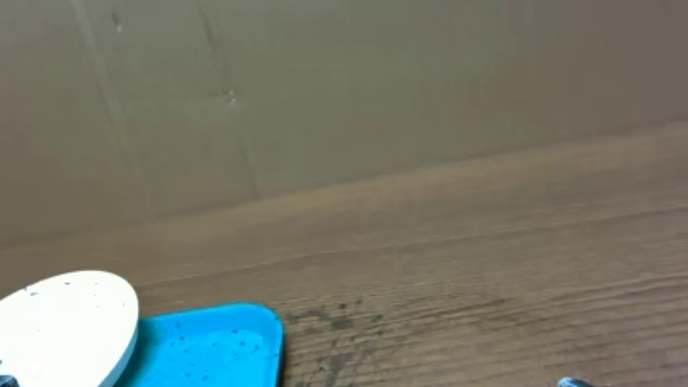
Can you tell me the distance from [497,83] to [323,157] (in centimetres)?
19.3

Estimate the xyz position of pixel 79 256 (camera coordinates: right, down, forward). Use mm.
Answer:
(-304, 73, 597)

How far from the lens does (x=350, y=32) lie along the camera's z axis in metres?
0.551

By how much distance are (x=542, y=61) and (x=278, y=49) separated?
0.259 m

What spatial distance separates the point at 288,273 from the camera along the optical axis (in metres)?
0.475

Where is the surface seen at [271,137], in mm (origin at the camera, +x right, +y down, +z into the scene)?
(-82, -62, 603)

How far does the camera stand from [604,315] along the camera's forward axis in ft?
1.169

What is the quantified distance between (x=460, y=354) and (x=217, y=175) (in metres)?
0.375

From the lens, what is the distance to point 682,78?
1.814 ft

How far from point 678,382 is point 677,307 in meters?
0.063

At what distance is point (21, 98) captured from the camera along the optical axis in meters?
0.602

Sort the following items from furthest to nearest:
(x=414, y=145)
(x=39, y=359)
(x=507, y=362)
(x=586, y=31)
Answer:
(x=414, y=145) → (x=586, y=31) → (x=39, y=359) → (x=507, y=362)

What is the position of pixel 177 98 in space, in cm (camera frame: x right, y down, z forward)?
(-18.5, -10.5, 59.1)

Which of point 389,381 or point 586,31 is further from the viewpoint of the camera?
point 586,31

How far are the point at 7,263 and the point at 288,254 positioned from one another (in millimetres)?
377

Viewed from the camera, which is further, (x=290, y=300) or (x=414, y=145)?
(x=414, y=145)

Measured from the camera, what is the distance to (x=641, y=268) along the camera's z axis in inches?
15.40

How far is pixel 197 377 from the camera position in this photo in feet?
1.222

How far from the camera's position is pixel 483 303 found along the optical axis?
0.390 meters

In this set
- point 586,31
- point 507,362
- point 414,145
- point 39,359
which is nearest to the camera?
point 507,362

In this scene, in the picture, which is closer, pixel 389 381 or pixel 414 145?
pixel 389 381

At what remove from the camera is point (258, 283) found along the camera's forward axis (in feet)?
1.545

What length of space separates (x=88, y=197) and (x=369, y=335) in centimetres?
44.2
